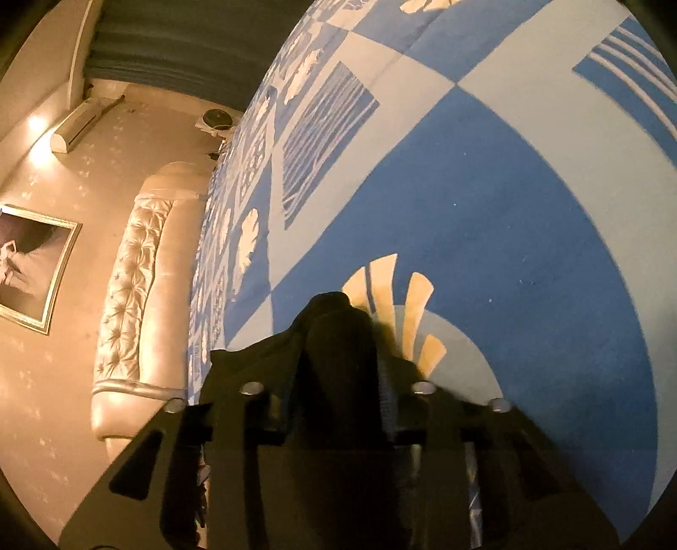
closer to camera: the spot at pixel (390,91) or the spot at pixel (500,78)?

The spot at pixel (500,78)

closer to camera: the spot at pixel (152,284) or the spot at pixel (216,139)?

The spot at pixel (152,284)

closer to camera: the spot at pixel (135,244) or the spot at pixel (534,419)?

The spot at pixel (534,419)

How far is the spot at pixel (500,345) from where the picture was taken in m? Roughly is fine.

0.07 meters

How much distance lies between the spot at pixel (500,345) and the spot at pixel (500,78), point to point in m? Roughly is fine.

0.10 meters

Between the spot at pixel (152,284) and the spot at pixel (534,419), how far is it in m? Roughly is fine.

1.53 meters

